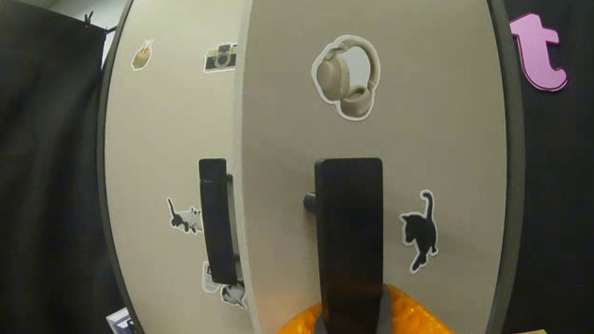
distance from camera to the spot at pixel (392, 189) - 13.7 centimeters.
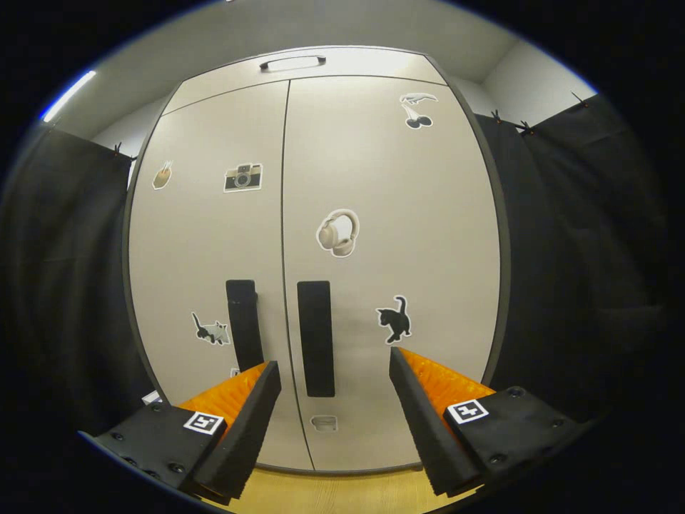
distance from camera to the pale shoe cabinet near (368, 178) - 24.2 centimeters.
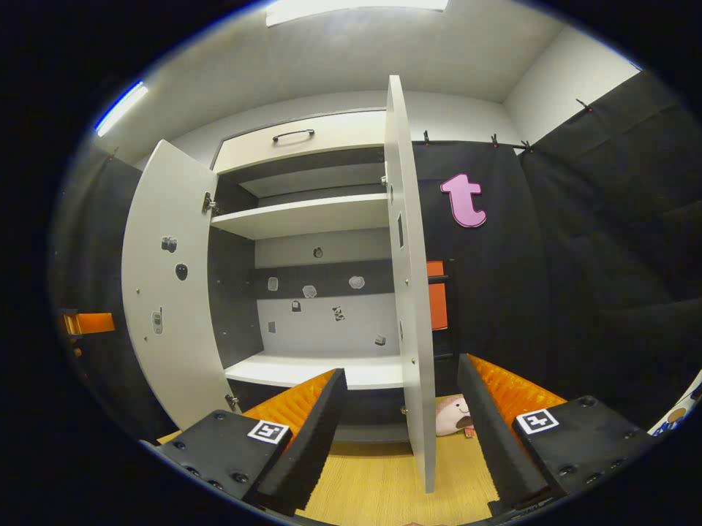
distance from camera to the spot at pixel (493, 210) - 91.6 centimeters.
